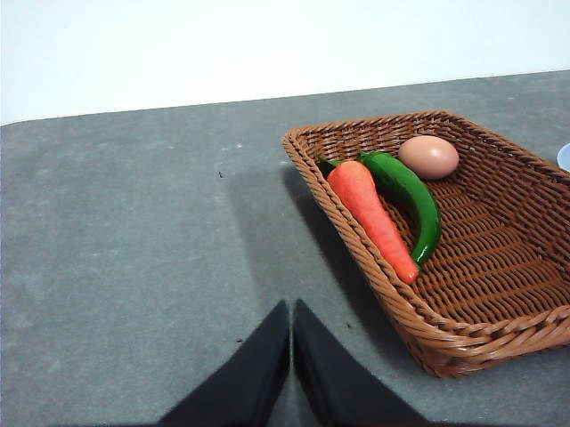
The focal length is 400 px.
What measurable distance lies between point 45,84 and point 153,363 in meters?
0.58

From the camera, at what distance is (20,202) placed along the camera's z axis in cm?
44.2

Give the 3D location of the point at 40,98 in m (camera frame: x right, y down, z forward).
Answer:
(-0.406, -0.187, 0.657)

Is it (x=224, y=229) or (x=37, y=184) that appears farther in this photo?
(x=37, y=184)

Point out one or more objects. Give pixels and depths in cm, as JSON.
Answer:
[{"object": "egg", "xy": [428, 157], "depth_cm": 40.3}, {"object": "basket", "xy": [500, 302], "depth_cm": 27.5}, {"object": "green pepper", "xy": [412, 195], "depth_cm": 34.7}, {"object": "carrot", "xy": [370, 213], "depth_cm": 31.7}]

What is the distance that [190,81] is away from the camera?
2.276 feet

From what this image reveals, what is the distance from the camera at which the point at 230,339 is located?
0.27m

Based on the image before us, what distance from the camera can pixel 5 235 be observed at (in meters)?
0.39

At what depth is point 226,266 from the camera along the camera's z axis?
0.34 m

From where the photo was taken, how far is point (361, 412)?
0.224ft

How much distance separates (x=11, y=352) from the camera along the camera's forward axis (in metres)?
0.27

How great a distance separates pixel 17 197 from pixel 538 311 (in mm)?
509

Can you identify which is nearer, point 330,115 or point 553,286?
point 553,286

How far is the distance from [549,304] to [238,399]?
271 mm

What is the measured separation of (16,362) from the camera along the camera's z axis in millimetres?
262

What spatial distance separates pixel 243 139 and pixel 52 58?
13.20 inches

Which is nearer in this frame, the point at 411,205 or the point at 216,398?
the point at 216,398

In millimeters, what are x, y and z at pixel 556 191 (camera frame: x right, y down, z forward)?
(206, -17, 317)
